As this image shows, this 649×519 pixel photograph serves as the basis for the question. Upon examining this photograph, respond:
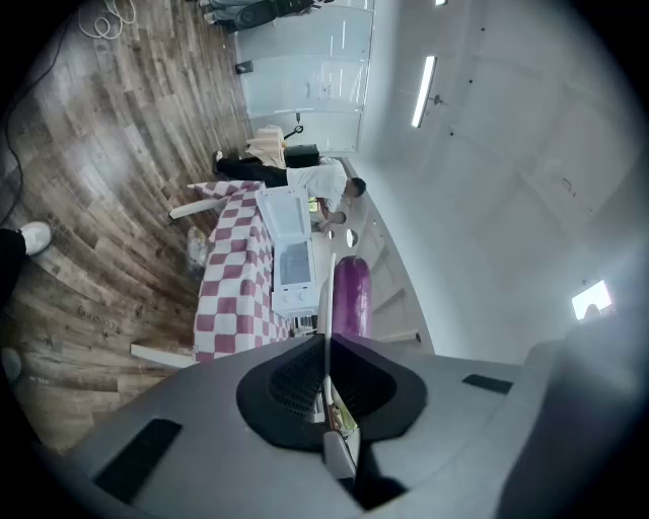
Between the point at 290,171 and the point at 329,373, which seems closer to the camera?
the point at 329,373

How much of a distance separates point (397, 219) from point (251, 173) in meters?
2.20

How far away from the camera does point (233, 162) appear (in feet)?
4.40

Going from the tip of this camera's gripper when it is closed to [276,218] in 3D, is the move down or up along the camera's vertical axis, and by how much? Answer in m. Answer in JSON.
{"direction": "up", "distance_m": 0.266}

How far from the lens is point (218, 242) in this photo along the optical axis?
0.62 metres

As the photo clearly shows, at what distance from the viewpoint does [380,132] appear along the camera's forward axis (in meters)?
2.96

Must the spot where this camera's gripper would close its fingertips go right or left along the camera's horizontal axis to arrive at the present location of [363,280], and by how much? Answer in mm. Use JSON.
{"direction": "right", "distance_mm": 31}

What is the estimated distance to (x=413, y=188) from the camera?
2982mm

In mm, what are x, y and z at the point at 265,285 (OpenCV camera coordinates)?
(-289, 130, 696)

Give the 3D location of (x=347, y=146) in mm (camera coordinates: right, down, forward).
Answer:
(533, -2770, 3267)

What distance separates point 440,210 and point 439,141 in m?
1.48

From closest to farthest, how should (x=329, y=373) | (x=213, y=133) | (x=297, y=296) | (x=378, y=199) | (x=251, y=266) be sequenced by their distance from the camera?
(x=329, y=373) < (x=251, y=266) < (x=297, y=296) < (x=213, y=133) < (x=378, y=199)

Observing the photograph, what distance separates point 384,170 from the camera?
330.9 centimetres

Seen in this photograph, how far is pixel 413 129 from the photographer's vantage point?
107.64 inches

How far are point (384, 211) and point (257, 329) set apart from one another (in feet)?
8.36

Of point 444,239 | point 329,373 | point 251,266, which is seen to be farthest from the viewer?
point 444,239

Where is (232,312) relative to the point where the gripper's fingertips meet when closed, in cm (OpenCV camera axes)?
(-32.7, 13.4, 35.2)

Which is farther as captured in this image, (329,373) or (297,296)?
(297,296)

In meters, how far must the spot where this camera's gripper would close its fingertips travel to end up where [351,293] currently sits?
0.04

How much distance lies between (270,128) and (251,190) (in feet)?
5.14

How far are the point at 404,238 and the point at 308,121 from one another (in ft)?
10.37

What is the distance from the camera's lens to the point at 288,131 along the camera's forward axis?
2715 mm

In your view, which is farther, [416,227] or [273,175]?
[416,227]

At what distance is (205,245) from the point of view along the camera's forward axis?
3.884 feet

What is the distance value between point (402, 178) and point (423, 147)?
3.047ft

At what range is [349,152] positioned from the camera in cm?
339.0

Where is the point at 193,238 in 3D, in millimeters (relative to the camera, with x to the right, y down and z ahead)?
(-1101, -163, 1033)
